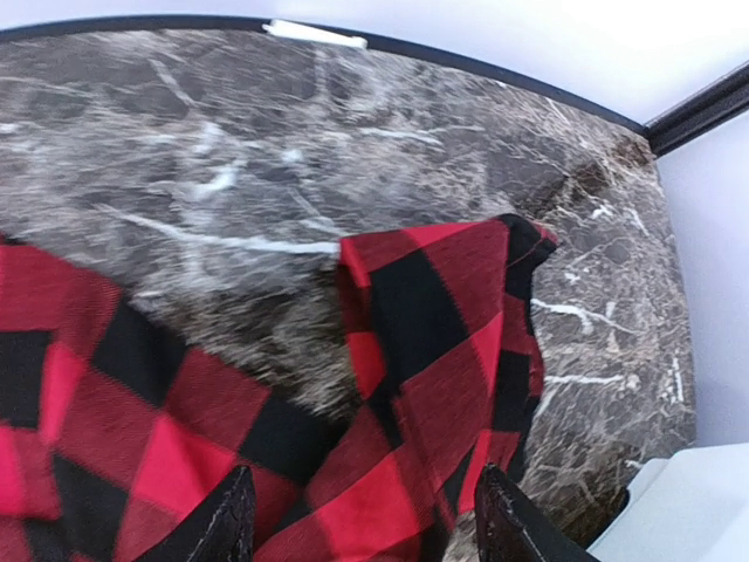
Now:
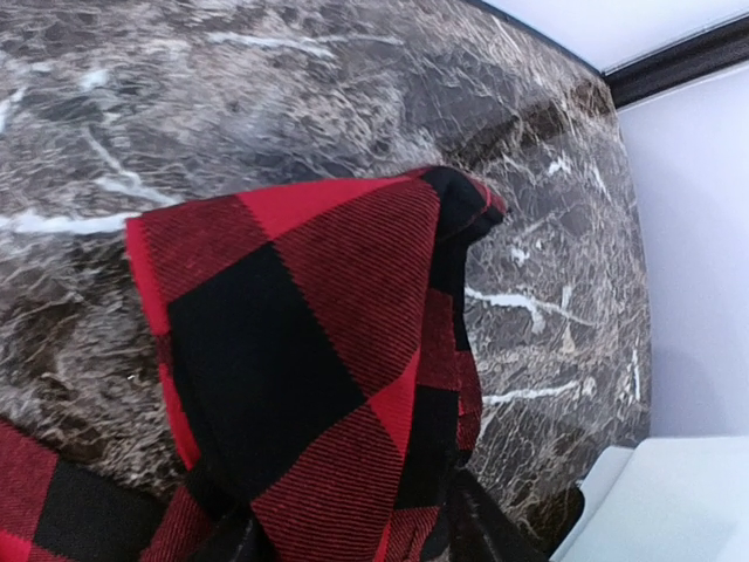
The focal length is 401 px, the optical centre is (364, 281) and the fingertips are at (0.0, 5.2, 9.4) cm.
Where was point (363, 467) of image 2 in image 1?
[466, 377]
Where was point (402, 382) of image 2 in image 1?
[490, 329]
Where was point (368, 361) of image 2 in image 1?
[471, 313]
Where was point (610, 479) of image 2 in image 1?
[655, 474]
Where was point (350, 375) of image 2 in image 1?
[461, 320]
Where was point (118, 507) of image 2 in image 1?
[305, 429]
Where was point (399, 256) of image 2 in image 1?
[488, 257]
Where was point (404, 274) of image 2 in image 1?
[491, 267]
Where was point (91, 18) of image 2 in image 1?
[280, 113]
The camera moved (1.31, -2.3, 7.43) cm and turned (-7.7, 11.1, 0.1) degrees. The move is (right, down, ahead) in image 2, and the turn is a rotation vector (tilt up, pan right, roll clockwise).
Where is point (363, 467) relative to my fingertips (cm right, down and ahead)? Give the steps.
Match in image 1: (466, 377)
Lens distortion: small
Without the rotation = (466, 377) rotated by (7.7, -11.1, -0.1) degrees = (385, 319)
Parallax in y = 319 - 467 = -148 px
Pixels from centre = 319 - 281 = 38 px
Depth = (focal length × move down - pixels from centre × move ahead) / parallax = (401 × (-2.3) - 38 × 7.43) / (-148) = (-922.3 - 282.34) / (-148) = -1204.64 / (-148) = 8.1 cm
Right of the camera ≈ 0.0 cm
Down from the camera ≈ 4.1 cm
From the fingertips = (right, down, depth) - fingertips = (0.0, 4.1, 8.1) - (0.0, 5.2, 9.4) = (0.0, -1.1, -1.3) cm
Between the fingers? maybe
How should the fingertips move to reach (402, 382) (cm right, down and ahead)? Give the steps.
Match in image 1: (490, 329)
Lens distortion: small
Without the rotation = (490, 329) rotated by (7.7, -11.1, -0.1) degrees = (408, 274)
Parallax in y = 274 - 382 = -108 px
Pixels from centre = 274 - 281 = -7 px
Depth = (focal length × move down - pixels from centre × move ahead) / parallax = (401 × (-2.3) - (-7) × 7.43) / (-108) = (-922.3 - (-52.01)) / (-108) = -870.29 / (-108) = 8.1 cm
Right of the camera = (x - centre x) × depth / focal length = (402 - 364) × 8.1 / 401 = 0.8 cm
Down from the camera = (y - centre y) × depth / focal length = (382 - 281) × 8.1 / 401 = 2.0 cm
From the fingertips = (right, down, depth) - fingertips = (0.8, 2.0, 8.1) - (0.0, 5.2, 9.4) = (0.8, -3.2, -1.3) cm
Between the fingers? no
